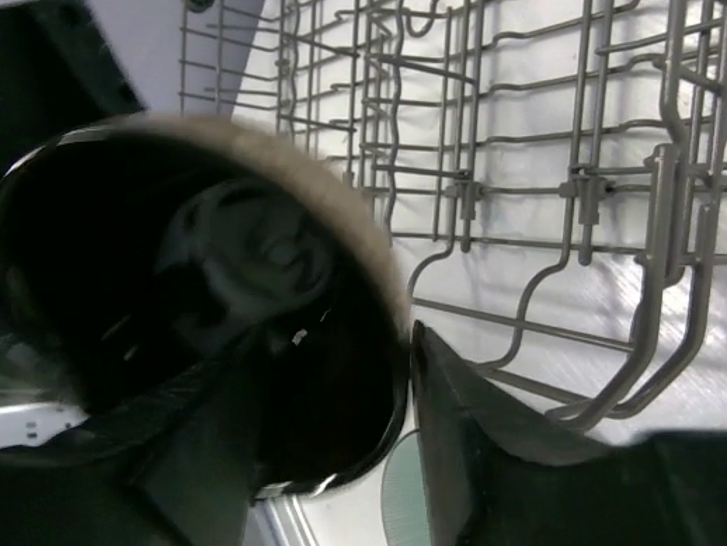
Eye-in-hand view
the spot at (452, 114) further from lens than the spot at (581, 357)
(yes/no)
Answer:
Yes.
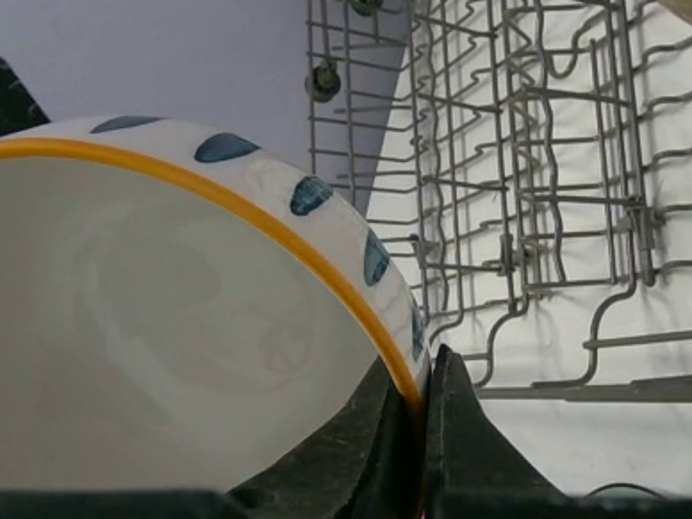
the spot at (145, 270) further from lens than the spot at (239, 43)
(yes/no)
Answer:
No.
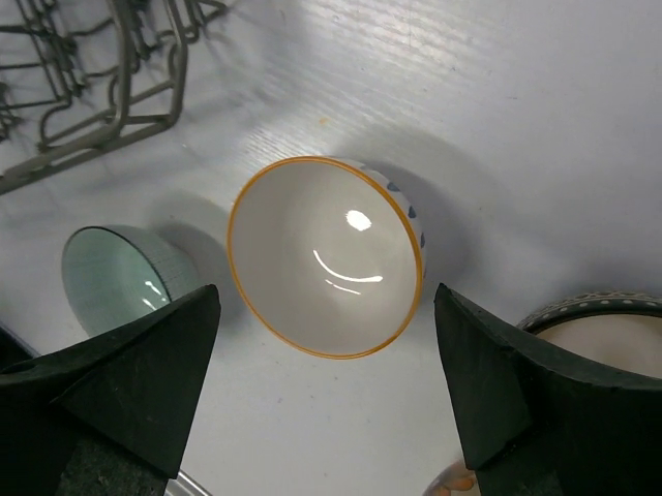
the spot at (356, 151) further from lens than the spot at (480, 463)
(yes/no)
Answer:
Yes.
